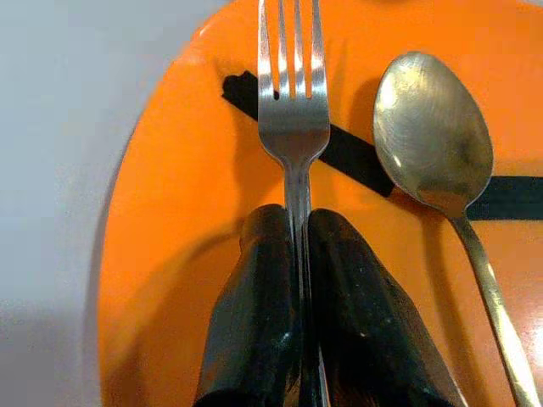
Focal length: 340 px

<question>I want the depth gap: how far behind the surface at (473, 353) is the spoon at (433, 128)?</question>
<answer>3.0 cm.</answer>
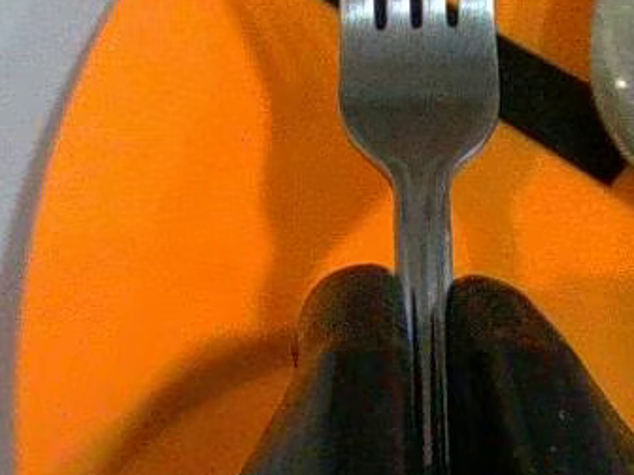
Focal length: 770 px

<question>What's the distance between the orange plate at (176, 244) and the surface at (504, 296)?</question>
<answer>5.5 cm.</answer>
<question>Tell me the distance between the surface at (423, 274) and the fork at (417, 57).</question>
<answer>4.0 cm.</answer>
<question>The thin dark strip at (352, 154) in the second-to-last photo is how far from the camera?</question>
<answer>12.2 cm.</answer>
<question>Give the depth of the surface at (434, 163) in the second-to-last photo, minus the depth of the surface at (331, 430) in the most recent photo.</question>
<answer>5.8 cm.</answer>
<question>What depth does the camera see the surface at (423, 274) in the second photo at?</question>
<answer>10.4 cm.</answer>
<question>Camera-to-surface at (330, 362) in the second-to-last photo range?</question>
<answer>6.7 cm.</answer>
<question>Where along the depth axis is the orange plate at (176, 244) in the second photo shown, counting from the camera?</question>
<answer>12.2 cm.</answer>
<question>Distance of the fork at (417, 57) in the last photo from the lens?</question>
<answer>12.4 cm.</answer>
